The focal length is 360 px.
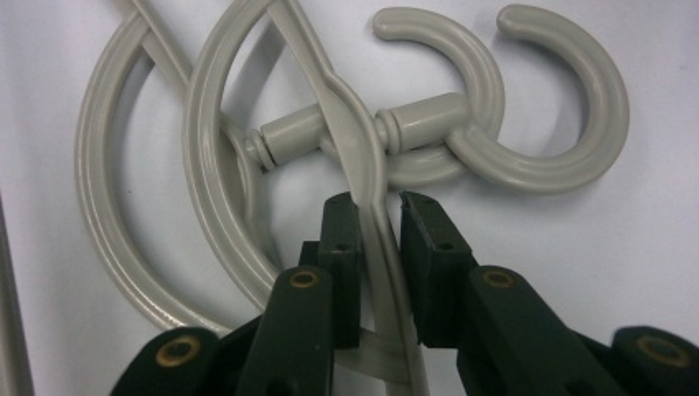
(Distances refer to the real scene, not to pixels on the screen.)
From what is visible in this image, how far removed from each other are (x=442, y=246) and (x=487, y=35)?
0.298 feet

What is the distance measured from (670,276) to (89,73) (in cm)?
19.7

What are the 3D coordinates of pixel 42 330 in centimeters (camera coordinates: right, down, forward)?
(-8.7, 3.8, 10.1)

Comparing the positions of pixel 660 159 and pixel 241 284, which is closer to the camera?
pixel 241 284

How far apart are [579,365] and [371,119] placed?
6.5cm

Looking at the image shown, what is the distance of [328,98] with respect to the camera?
0.093 metres

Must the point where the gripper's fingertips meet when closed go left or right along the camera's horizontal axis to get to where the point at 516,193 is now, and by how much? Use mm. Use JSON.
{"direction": "right", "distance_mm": 43}

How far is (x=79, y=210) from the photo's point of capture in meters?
0.107

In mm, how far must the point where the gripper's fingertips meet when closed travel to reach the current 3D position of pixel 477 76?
54

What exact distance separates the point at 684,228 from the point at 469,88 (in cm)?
8.2

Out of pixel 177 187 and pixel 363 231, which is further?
pixel 177 187

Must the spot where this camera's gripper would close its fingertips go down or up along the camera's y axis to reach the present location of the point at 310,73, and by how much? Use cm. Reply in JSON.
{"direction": "up", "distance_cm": 3.9}

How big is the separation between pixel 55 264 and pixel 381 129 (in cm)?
10.3

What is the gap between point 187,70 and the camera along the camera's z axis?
0.106m

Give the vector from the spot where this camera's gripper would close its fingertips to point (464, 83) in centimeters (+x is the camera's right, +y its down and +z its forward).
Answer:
(2.8, -4.5, 0.7)

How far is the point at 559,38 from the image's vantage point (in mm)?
101

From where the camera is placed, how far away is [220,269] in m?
0.105

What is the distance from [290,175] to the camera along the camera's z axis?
0.111 metres

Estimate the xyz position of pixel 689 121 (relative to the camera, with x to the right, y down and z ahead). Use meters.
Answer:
(0.116, -0.026, 0.120)

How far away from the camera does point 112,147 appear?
111mm

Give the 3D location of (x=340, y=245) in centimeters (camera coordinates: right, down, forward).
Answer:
(-0.2, 1.0, 7.2)

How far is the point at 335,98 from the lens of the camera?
0.305 ft

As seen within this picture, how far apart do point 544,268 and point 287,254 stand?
0.078 metres

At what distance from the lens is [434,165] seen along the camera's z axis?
3.58 inches

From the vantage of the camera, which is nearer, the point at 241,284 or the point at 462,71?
the point at 241,284
